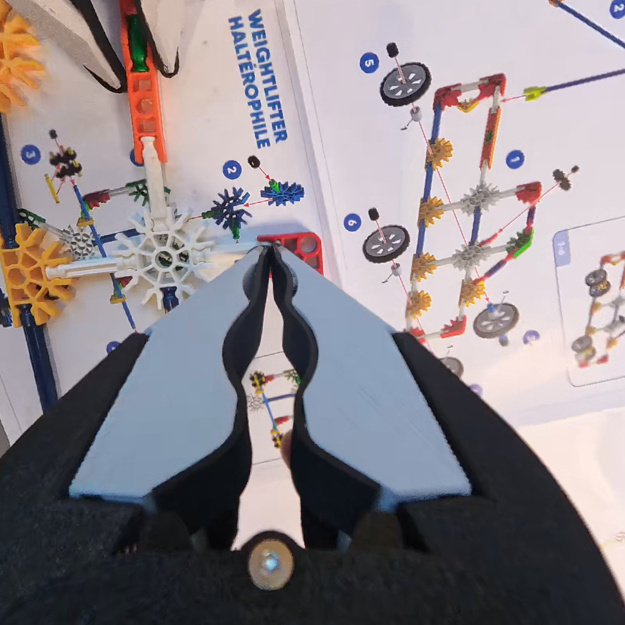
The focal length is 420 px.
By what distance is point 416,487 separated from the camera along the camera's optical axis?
0.07 m

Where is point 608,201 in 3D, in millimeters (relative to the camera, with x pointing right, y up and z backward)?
(112, 43, -169)

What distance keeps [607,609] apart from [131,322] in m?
0.15

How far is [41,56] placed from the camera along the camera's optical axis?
0.13 meters

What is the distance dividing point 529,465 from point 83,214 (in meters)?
0.15

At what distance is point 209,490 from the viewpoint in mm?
69

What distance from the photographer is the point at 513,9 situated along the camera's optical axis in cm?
14.9

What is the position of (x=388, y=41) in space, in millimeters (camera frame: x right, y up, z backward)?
(26, 96, -146)

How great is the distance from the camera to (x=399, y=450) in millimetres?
73

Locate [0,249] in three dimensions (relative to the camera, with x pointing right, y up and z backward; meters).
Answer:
(-0.112, 0.022, -0.138)

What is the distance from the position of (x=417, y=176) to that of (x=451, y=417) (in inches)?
4.21

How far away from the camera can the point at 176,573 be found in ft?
0.17

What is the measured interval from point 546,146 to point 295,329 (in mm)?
126

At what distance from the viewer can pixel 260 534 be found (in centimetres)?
16.9

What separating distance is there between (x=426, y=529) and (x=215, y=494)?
0.03 m

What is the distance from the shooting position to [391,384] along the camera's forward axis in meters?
0.09

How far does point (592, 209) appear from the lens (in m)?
0.17
